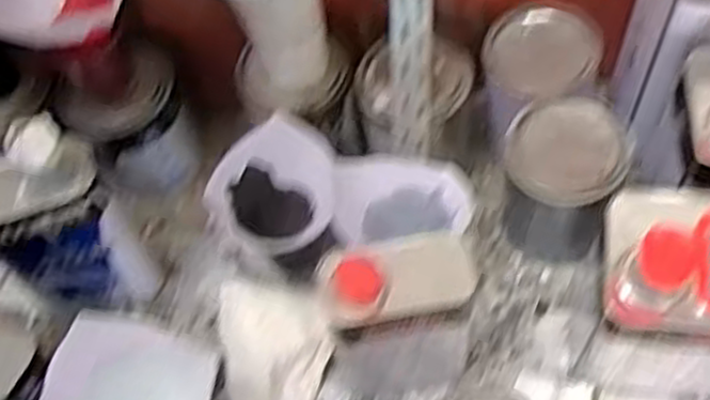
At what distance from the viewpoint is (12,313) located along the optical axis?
828 mm

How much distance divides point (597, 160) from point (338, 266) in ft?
0.83

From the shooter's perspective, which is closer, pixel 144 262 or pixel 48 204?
pixel 48 204

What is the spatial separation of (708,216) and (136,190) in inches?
21.36

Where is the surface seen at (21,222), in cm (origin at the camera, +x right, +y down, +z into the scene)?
(-26.1, 1.9, 66.2)

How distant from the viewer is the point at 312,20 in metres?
0.69

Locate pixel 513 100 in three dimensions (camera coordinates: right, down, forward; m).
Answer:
(0.148, -0.093, 0.762)

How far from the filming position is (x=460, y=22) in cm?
80.4

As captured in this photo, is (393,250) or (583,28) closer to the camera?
(393,250)

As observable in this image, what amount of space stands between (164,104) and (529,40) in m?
0.35

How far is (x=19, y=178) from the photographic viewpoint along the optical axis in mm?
661

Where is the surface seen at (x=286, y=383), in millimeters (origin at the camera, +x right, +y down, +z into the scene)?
(-60, 161, 711)

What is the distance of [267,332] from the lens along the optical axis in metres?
0.71

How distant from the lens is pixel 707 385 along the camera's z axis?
27.07 inches

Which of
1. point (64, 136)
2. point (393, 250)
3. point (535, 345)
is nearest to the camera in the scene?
point (393, 250)

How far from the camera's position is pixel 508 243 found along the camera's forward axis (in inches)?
31.41

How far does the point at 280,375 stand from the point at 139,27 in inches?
13.58

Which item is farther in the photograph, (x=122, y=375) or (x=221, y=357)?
(x=221, y=357)

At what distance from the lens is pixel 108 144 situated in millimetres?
790

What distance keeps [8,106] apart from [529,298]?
511 mm

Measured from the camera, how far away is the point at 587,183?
69.1cm

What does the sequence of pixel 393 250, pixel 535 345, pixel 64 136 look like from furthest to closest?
pixel 535 345
pixel 64 136
pixel 393 250

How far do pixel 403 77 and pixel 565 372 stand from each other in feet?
0.98
